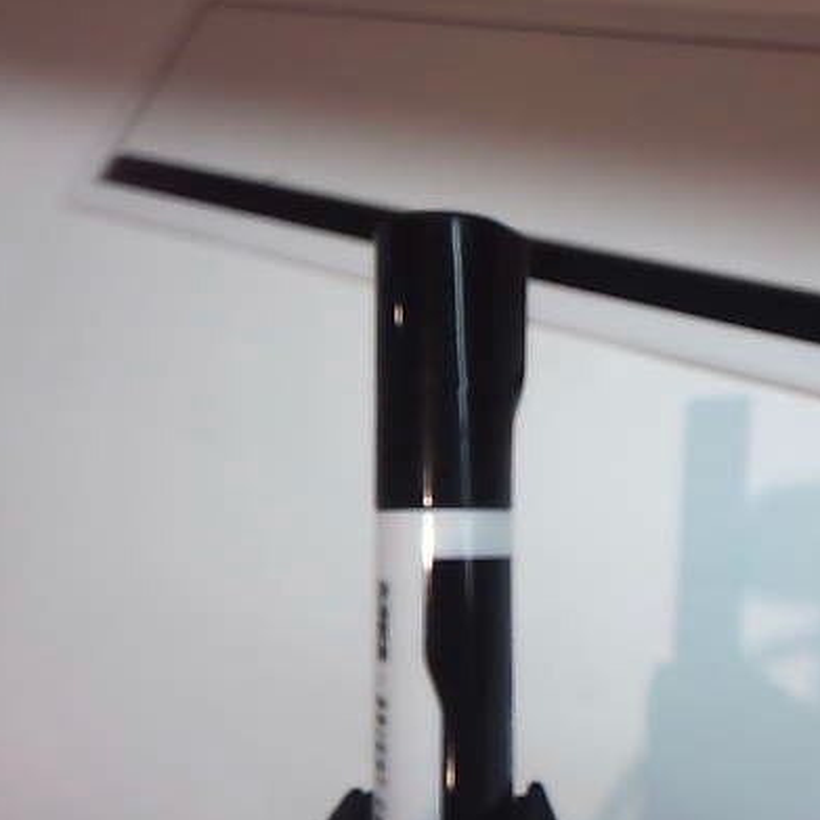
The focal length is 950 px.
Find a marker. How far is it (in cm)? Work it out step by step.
Position in the image: (449, 267)
Edge pixels: (379, 588), (509, 588)
Apparent size = 509 - 379 = 130 px
Real size ~ 1.4 cm
Depth = focal length * real size / apparent size = 950 * 1.4 / 130 = 10.2 cm
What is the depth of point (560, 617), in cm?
24.2
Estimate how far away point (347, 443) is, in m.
0.29
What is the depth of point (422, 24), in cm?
35.4
